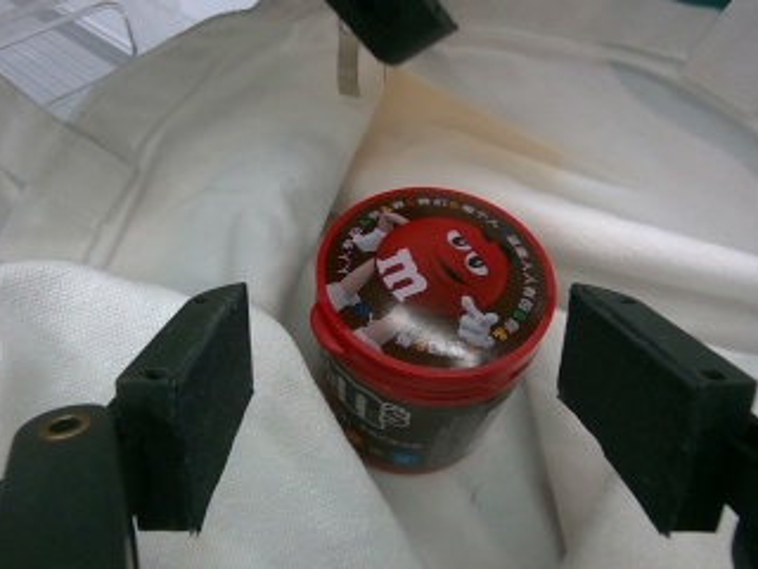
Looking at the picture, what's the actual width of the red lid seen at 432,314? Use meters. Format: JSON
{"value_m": 0.062}
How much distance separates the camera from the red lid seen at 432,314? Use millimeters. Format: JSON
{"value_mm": 126}
